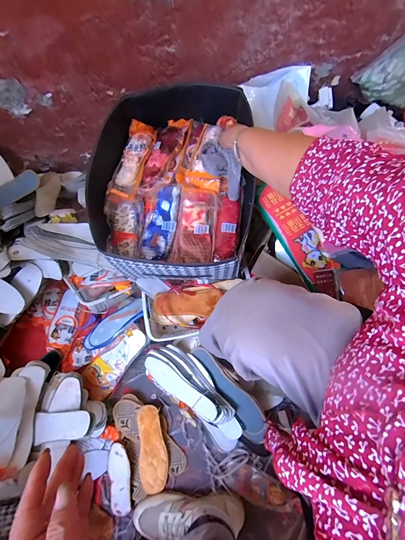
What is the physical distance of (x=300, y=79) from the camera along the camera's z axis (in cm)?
86.2

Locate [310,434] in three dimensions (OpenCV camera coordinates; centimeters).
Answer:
(10.8, 16.6, 26.8)

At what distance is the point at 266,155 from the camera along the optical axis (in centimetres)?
42.1

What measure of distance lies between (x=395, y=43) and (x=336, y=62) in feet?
0.695

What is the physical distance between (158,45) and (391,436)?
939 mm

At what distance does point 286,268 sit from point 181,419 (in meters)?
0.475

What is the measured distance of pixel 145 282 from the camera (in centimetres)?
70.4

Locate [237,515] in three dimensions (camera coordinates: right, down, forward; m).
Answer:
(0.077, 0.540, 0.586)

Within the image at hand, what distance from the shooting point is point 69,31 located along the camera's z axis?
2.085ft

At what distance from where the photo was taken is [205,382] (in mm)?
662

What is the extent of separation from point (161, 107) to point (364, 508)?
797mm

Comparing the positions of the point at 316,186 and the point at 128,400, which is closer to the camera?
the point at 316,186

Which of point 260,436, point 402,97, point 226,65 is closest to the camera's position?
point 260,436

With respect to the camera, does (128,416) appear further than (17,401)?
Yes

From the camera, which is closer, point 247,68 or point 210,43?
point 210,43

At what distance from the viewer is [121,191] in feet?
2.083

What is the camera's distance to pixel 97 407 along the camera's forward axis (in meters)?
0.667

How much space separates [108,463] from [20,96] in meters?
0.972

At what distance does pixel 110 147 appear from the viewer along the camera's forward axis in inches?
26.21

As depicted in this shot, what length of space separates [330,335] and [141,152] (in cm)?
58.8

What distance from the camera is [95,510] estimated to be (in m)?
0.612

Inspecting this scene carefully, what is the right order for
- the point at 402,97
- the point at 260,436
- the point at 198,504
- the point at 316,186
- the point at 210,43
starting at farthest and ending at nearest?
the point at 402,97, the point at 210,43, the point at 260,436, the point at 198,504, the point at 316,186

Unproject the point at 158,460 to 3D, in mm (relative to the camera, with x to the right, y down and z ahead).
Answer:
(-106, 459, 641)
